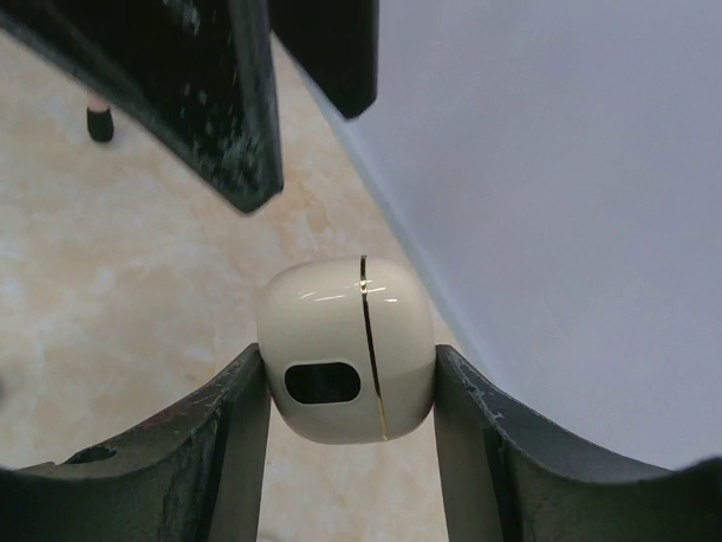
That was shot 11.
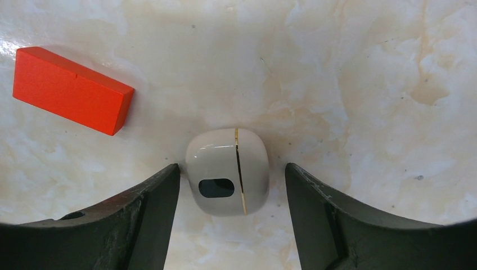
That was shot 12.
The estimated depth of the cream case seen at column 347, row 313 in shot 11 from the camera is 0.120m.
